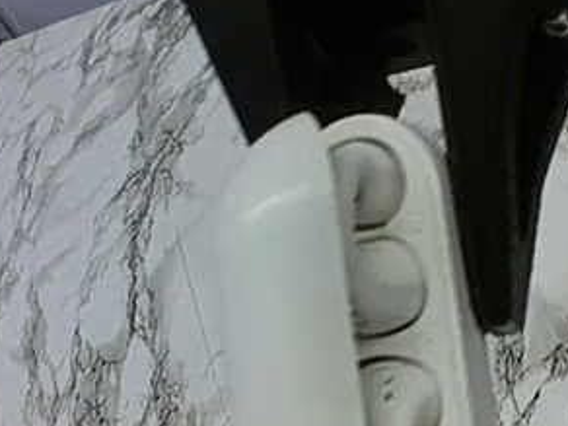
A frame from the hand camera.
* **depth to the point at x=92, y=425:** 40 cm.
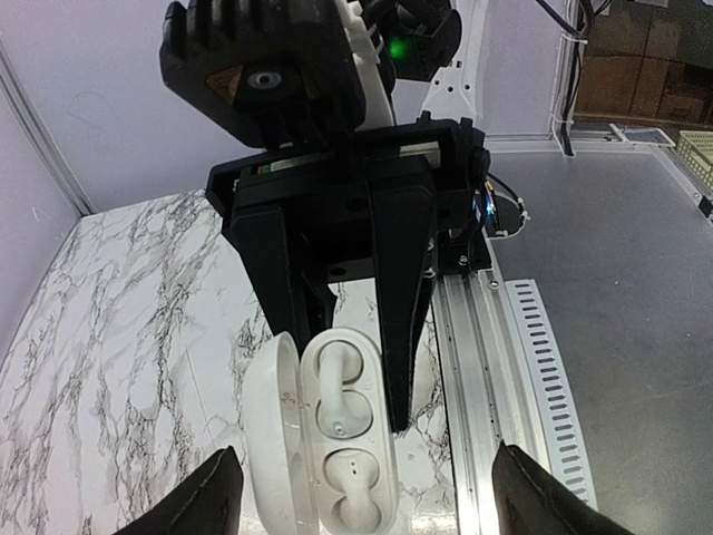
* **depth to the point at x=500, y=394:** 33 cm.
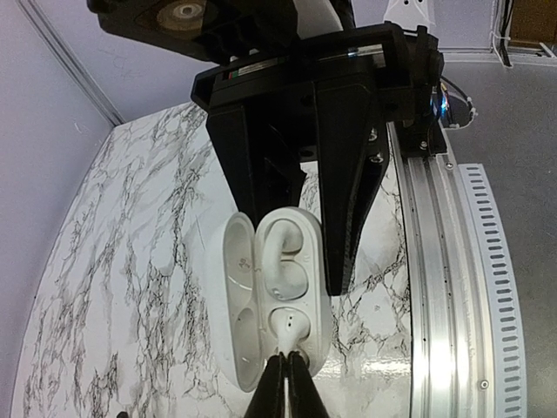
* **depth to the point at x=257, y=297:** 10 cm.
